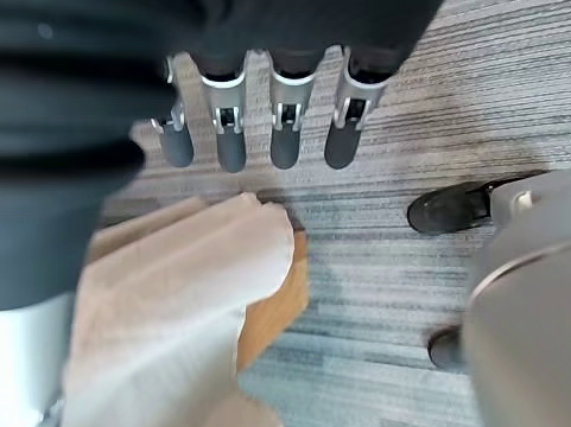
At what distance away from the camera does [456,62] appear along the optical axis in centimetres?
55.1

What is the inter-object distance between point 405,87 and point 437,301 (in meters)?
0.327

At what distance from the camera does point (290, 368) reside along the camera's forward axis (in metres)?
0.721

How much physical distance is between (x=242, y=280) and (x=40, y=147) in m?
0.307

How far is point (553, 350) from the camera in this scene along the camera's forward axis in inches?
6.22

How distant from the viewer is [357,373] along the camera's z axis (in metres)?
0.678

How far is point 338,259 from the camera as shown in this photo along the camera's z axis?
0.647 m

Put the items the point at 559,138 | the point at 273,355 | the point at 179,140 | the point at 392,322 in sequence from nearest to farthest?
the point at 179,140 → the point at 559,138 → the point at 392,322 → the point at 273,355

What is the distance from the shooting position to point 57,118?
0.050m

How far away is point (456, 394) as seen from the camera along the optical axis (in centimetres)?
63.3

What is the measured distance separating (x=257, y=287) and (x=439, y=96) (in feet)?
1.280

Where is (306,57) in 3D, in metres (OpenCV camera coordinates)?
(0.006, -0.047, 0.117)

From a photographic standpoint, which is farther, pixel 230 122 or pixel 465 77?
pixel 465 77

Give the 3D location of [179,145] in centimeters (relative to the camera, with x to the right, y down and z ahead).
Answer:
(-4.6, -3.0, 16.0)

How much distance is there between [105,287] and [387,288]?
0.479 m

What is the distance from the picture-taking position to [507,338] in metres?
0.179

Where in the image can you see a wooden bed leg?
(278, 303)

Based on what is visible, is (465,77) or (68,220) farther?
(465,77)
